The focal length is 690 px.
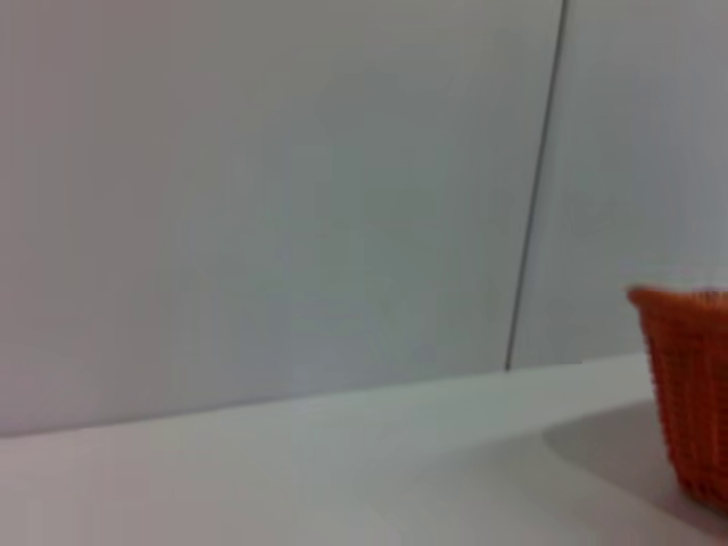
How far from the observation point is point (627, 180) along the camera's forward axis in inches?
25.65

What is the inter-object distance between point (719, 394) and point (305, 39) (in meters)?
0.345

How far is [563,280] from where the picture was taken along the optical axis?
0.646 metres

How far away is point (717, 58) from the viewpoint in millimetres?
669

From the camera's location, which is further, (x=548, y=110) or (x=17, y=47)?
(x=548, y=110)

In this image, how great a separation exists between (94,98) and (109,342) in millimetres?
158

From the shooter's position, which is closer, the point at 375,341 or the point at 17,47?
the point at 17,47

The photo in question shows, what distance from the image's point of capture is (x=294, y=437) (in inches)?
18.95

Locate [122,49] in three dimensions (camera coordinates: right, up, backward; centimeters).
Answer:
(-14.3, 13.9, -42.8)

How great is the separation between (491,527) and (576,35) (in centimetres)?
40.5

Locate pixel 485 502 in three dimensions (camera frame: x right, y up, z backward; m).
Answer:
(0.077, -0.136, -0.420)

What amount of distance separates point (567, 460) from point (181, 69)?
0.369 meters

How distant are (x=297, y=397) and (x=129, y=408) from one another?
4.96 inches

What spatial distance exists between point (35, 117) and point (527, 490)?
37.6cm

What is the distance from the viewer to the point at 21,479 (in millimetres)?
403

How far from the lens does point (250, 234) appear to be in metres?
0.493

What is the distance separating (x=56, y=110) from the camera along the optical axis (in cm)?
41.9

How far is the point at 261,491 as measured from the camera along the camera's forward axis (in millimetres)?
409

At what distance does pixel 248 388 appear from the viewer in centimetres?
52.0

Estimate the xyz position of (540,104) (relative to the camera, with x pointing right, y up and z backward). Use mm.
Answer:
(155, 144, -585)

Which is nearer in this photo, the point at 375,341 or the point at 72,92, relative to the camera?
the point at 72,92
